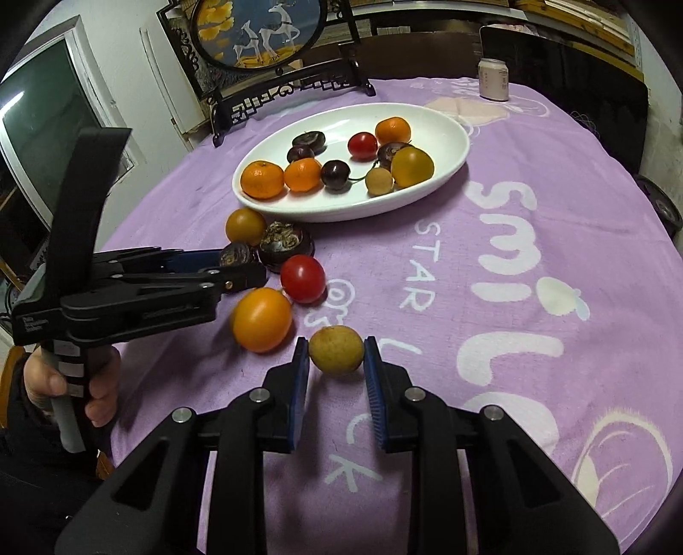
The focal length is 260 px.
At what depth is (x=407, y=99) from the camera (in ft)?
1.35

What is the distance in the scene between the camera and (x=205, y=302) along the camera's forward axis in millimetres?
119

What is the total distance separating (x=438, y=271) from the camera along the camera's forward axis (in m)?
0.17

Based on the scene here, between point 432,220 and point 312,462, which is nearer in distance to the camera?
point 312,462

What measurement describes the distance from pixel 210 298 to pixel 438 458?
11.9 centimetres

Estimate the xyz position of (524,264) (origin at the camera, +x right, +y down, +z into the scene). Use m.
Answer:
(0.127, -0.010, 0.148)

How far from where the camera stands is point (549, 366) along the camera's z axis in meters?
0.10

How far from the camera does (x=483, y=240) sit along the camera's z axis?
0.17m

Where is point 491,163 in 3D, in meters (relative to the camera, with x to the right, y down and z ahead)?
(0.163, -0.122, 0.225)

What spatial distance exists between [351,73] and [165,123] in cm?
119.0

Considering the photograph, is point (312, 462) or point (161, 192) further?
point (161, 192)

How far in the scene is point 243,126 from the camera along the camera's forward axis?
553 millimetres

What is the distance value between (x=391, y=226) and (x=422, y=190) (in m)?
0.04

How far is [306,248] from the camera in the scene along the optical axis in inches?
7.52

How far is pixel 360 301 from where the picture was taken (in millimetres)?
166

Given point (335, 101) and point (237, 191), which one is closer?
point (237, 191)

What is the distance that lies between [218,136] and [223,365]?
0.55m

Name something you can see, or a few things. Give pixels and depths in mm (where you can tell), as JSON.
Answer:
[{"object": "small yellow-brown longan", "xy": [337, 349], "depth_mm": 106}, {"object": "plate", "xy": [452, 167], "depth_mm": 178}, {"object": "round painted screen", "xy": [255, 35]}]
